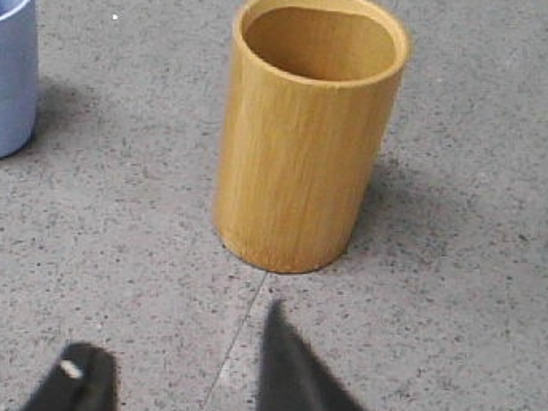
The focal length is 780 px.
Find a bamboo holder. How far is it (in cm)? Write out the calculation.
Location: (320, 54)
Edges: (226, 106), (376, 153)
Size in the image = sqrt((376 - 226)^2 + (153 - 106)^2) = 157 px
Actual size: about 7.6 cm
Distance from the camera = focal length * actual size / size in the image = 780 * 7.6 / 157 = 37.8 cm
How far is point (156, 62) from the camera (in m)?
0.564
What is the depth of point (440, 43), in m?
0.589
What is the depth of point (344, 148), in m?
0.363
